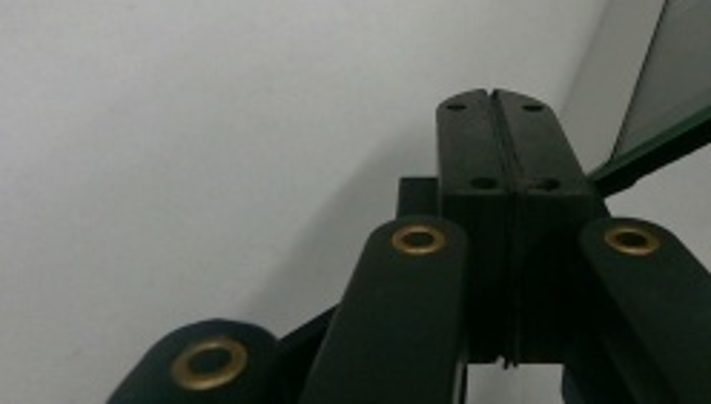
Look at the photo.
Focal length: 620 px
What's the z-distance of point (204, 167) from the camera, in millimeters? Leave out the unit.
120
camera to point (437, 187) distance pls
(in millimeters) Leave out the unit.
89
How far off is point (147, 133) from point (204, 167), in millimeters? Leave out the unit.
13
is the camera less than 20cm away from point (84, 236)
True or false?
True
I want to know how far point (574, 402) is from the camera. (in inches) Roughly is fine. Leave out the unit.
3
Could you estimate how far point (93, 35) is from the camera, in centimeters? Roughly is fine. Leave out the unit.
13
